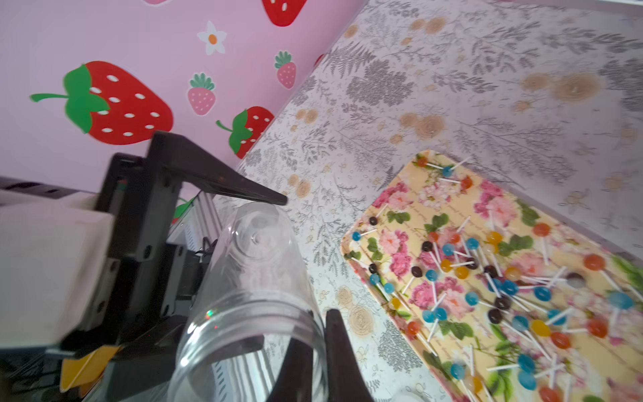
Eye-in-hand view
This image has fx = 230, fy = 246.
Tell me the distance from the viewpoint to pixel (x=489, y=381). (Unit: centimetres) Leave out the unit. Answer: 24.6
Is pixel (x=535, y=86) at a shallower depth than pixel (x=115, y=30)? True or false? Answer: true
Pixel (x=509, y=214) is how far from the camera, in centimetres? Leave out the unit. Answer: 28.4
Measure how much further back pixel (x=213, y=145) is relative to pixel (x=185, y=108). (Unit: centimetres) Leave out the unit. Answer: 9.3
